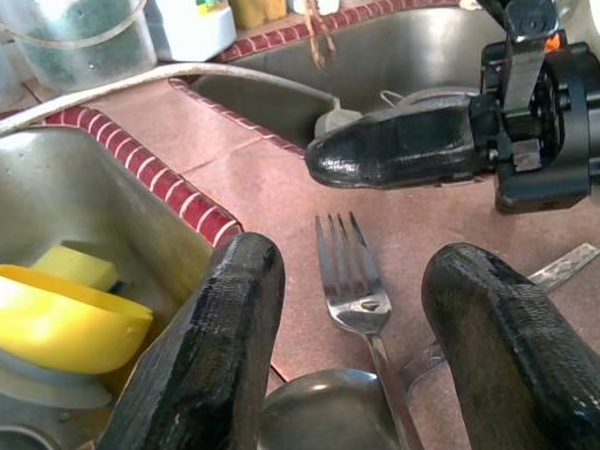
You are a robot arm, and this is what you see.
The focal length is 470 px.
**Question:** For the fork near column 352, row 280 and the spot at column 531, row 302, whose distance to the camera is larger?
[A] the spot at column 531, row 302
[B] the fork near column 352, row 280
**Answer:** [B] the fork near column 352, row 280

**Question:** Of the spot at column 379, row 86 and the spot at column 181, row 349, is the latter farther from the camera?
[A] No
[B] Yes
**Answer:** [A] No

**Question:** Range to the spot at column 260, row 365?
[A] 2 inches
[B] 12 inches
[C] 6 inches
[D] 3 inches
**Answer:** [D] 3 inches

